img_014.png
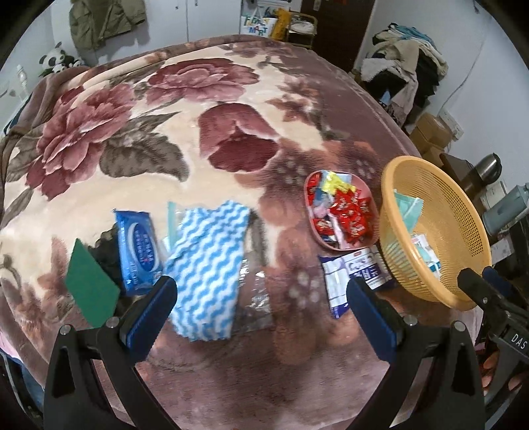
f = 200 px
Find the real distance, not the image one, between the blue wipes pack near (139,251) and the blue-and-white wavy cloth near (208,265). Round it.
approx. 10 cm
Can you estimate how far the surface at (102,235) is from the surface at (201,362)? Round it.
approx. 23 cm
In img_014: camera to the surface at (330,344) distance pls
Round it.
approx. 23 cm
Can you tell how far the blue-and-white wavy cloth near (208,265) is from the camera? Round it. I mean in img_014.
approx. 23 cm
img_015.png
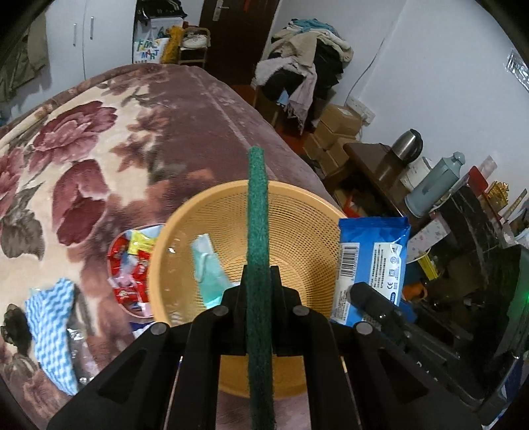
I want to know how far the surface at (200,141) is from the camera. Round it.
approx. 46 cm
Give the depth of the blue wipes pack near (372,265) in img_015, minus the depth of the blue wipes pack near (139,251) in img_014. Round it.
-9 cm
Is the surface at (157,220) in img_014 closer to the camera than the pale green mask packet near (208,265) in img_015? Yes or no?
no
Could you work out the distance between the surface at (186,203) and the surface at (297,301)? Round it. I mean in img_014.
approx. 23 cm
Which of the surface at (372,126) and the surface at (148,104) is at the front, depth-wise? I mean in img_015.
the surface at (148,104)
